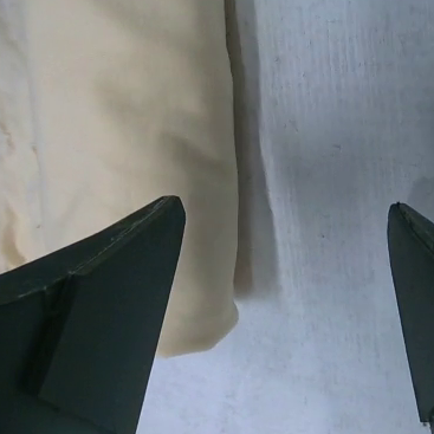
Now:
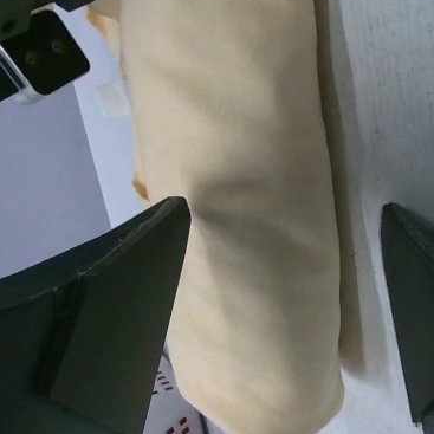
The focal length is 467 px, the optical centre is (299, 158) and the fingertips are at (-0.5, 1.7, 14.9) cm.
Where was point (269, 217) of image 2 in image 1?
[185, 132]
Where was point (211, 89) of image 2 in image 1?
[134, 7]
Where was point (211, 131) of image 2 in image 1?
[133, 46]
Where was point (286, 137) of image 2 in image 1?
[203, 58]
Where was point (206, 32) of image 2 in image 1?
out of view
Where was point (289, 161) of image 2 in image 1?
[204, 79]
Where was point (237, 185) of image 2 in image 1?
[156, 97]
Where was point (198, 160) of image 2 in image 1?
[116, 75]
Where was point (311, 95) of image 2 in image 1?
[220, 26]
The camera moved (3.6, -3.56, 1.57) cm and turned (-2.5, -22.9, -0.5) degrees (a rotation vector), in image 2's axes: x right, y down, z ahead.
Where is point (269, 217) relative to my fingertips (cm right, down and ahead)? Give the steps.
In image 1: (185, 132)
Lens distortion: small
Without the rotation = (185, 132) rotated by (2.5, 22.9, 0.5) degrees = (375, 112)
Parallax in x = 375 - 269 = 106 px
Pixels from centre = 375 - 299 = 76 px
Depth = (focal length * move right - pixels from centre * move ahead) / parallax = (467 * 3.6 - 76 * 1.57) / 106 = (1681.2 - 119.32) / 106 = 1561.88 / 106 = 14.7 cm
Right of the camera = (x - centre x) * depth / focal length = (269 - 299) * 14.7 / 467 = -0.9 cm
Down from the camera = (y - centre y) * depth / focal length = (217 - 158) * 14.7 / 467 = 1.9 cm
From the fingertips = (right, down, depth) - fingertips = (-0.9, 1.9, 14.7) - (-0.5, 1.7, 14.9) = (-0.4, 0.2, -0.2) cm
Would the fingertips close on that exact spot? yes
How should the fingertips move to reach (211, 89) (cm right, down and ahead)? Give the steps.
In image 1: (134, 7)
Lens distortion: small
Without the rotation = (134, 7) rotated by (2.5, 22.9, 0.5) degrees = (328, -8)
Parallax in x = 328 - 211 = 117 px
Pixels from centre = 328 - 299 = 29 px
Depth = (focal length * move right - pixels from centre * move ahead) / parallax = (467 * 3.6 - 29 * 1.57) / 117 = (1681.2 - 45.53) / 117 = 1635.67 / 117 = 14.0 cm
Right of the camera = (x - centre x) * depth / focal length = (211 - 299) * 14.0 / 467 = -2.6 cm
Down from the camera = (y - centre y) * depth / focal length = (89 - 158) * 14.0 / 467 = -2.1 cm
From the fingertips = (right, down, depth) - fingertips = (-2.6, -2.1, 14.0) - (-0.5, 1.7, 14.9) = (-2.1, -3.8, -0.9) cm
Would the fingertips close on that exact spot? no
